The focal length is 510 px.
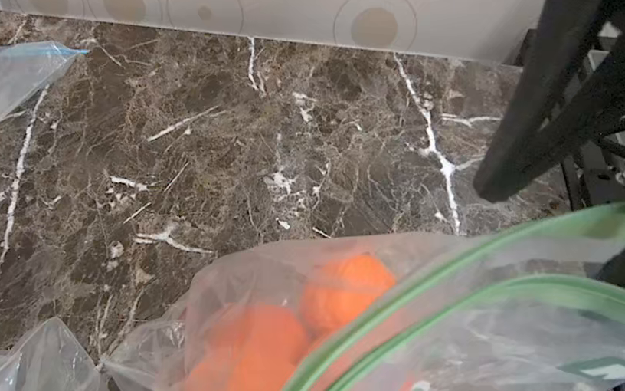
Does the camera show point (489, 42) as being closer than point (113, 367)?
No

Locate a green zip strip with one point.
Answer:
[505,290]

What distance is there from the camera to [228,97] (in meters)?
0.553

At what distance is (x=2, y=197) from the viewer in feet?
1.470

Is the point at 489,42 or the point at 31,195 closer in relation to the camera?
the point at 31,195

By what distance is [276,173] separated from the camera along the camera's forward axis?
0.493m

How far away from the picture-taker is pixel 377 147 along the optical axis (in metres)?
0.526

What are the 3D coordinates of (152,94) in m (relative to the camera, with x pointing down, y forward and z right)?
(-0.103, 0.546, -0.176)

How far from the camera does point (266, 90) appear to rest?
564mm

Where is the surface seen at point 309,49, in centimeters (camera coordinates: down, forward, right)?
(-16.0, 61.1, -0.7)

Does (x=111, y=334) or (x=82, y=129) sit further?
(x=82, y=129)

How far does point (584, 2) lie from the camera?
5.79 inches

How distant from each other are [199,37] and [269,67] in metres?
0.102

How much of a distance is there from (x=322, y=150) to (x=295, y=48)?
15.7cm

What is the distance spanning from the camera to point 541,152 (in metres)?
0.178

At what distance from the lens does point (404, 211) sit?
47.9cm

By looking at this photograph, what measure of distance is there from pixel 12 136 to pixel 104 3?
26.7cm

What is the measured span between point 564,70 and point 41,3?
73.3 cm
